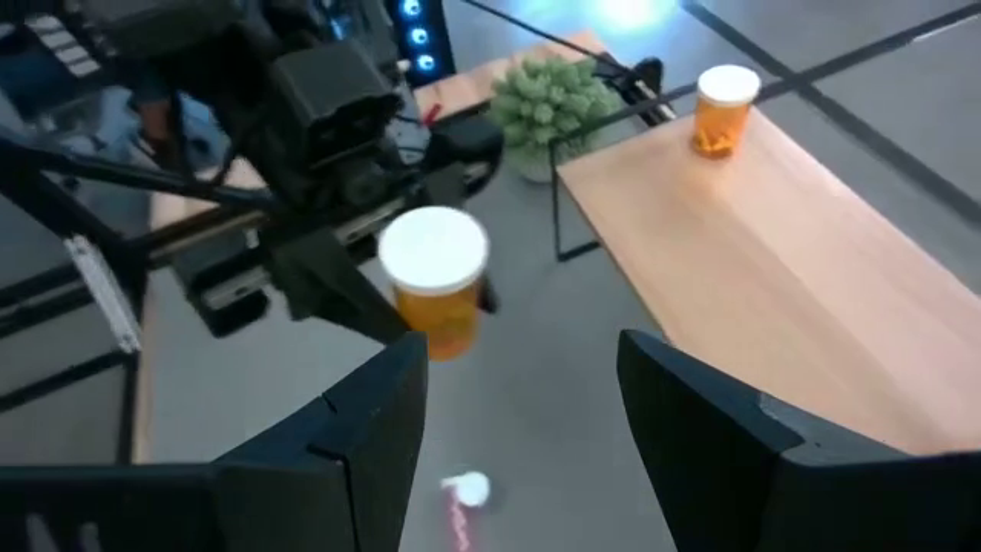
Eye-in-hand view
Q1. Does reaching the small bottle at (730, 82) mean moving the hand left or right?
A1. Right!

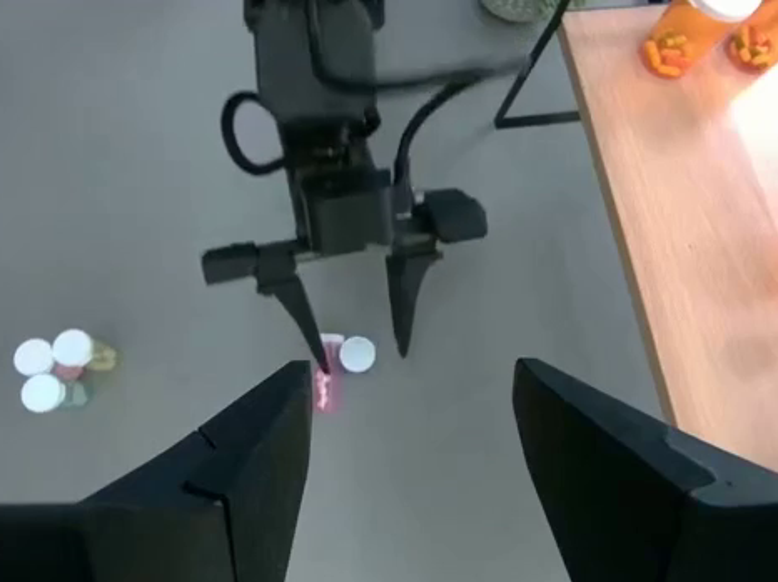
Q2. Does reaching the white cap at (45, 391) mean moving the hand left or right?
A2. Left!

